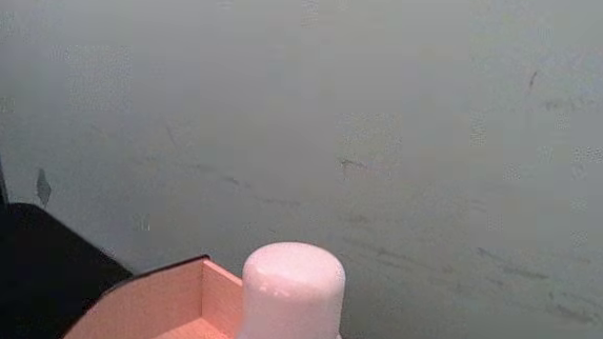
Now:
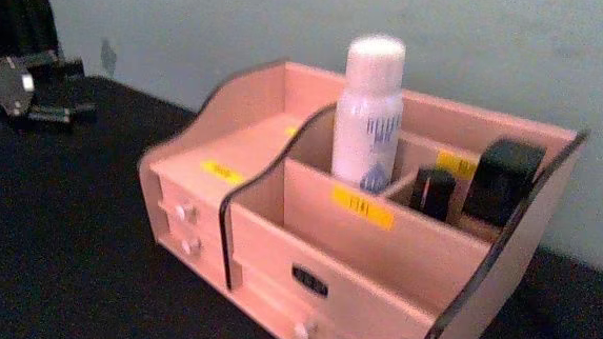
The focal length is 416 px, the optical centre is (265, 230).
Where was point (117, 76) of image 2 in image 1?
[50, 208]
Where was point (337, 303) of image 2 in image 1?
out of view
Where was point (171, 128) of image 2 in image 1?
[83, 291]
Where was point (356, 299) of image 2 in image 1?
out of view
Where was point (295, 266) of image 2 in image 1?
out of view
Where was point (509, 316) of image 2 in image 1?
out of view
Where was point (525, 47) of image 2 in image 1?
[512, 292]
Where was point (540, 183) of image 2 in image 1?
out of view
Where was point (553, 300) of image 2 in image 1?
out of view
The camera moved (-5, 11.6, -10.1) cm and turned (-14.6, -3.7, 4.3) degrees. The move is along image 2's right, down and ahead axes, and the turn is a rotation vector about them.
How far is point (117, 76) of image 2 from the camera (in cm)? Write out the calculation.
In image 1: (50, 208)
Lens distortion: small
Corrected for the turn = (50, 208) rotated by (14.6, 3.7, -4.3) degrees = (70, 116)
Parallax in x = 70 − 117 = -47 px
Pixels from centre = 70 − 265 = -195 px
Depth = (focal length × move right − pixels from centre × move ahead) ÷ parallax = (416 × (-5) − (-195) × (-10.1)) ÷ (-47) = (-2080 − 1969.5) ÷ (-47) = -4049.5 ÷ (-47) = 86.2 cm
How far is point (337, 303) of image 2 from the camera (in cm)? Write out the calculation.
In image 1: out of view, so can't triangulate
Depth by eye ≈ 25.7 cm
